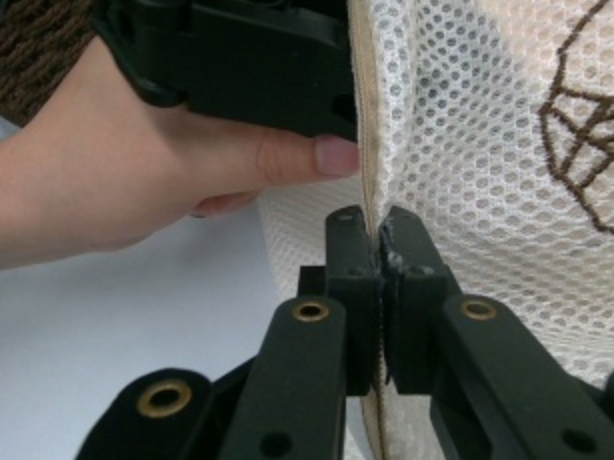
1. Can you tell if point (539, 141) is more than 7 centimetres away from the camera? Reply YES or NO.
YES.
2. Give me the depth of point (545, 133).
Approximately 12.7 centimetres.
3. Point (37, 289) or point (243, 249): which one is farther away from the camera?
Point (37, 289).
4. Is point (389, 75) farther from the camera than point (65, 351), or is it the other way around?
Point (65, 351).
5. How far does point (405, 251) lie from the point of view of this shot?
Approximately 8.4 centimetres.
